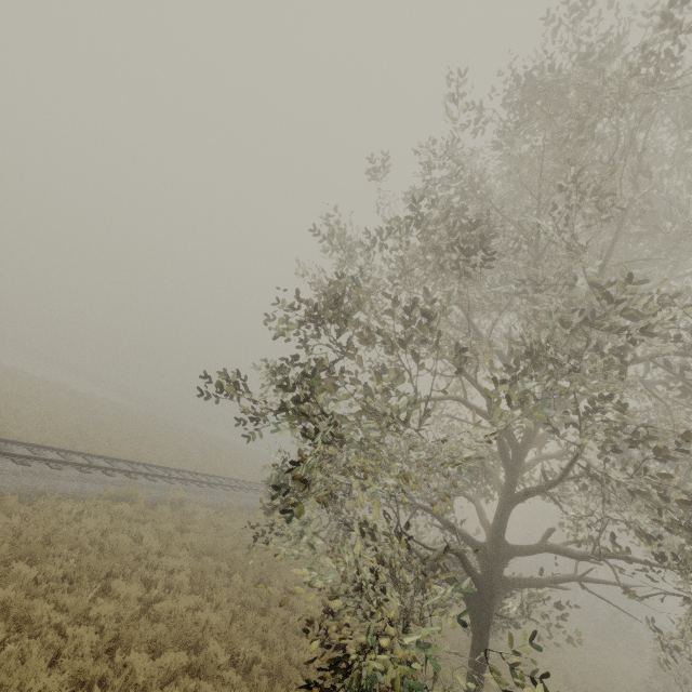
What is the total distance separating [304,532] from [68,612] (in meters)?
5.00

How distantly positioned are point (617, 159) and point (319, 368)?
29.9 feet

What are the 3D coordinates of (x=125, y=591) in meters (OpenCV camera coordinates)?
(-4.96, 5.55, 7.80)

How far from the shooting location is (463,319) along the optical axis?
10703 mm

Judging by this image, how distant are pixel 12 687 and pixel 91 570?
372 cm

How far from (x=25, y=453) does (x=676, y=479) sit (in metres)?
18.7

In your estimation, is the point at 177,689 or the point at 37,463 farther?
the point at 37,463

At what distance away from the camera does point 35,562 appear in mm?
7703

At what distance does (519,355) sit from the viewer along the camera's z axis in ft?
21.9

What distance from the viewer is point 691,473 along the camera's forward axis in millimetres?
4707

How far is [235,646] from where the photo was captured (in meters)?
7.77

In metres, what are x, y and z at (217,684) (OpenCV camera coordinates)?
(-2.48, 6.55, 6.68)

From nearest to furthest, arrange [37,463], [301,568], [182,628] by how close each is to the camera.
[182,628]
[37,463]
[301,568]

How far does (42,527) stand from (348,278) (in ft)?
33.7

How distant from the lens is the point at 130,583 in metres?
8.75

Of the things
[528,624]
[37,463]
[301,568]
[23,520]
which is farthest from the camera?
[528,624]

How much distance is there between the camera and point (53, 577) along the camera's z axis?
7699 mm

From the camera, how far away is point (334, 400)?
22.2ft

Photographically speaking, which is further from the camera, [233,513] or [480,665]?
[233,513]

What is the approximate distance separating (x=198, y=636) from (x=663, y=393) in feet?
42.3

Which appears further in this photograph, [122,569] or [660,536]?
[122,569]

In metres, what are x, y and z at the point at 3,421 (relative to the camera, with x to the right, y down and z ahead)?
(-15.82, 3.47, 15.99)
